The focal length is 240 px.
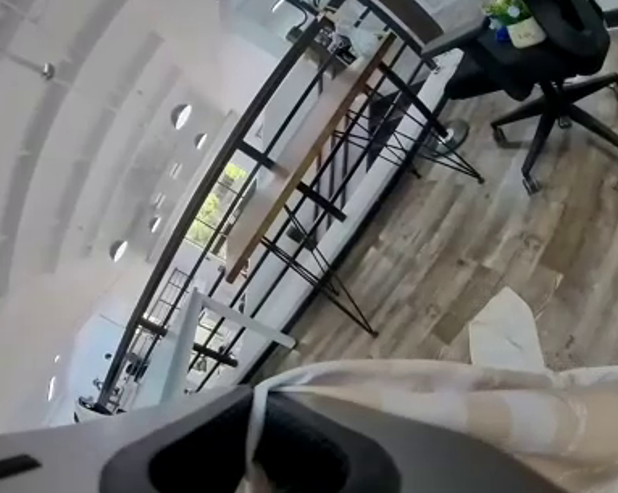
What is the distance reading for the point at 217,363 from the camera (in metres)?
1.72

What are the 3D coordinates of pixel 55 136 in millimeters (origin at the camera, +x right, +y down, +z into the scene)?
(-3662, -1830, 2324)

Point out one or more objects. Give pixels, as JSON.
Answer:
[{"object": "tablecloth", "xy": [541, 424]}]

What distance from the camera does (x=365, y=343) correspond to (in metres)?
1.11

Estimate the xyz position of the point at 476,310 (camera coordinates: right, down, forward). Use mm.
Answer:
(601, 209, 798)

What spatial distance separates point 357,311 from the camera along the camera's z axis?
1.27 m

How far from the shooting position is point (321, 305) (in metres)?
1.54

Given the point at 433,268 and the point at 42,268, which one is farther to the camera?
the point at 42,268

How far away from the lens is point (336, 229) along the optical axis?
169.2 cm

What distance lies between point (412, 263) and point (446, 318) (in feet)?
1.12

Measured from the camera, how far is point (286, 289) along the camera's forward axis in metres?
1.82

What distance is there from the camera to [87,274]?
418.5cm

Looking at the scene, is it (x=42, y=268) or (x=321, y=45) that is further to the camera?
(x=42, y=268)

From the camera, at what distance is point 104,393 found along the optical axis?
54.54 inches

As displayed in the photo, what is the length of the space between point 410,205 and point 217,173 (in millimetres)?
1104

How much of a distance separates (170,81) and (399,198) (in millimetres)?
5773

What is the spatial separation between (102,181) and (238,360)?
16.405ft

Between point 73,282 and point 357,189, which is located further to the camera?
point 73,282
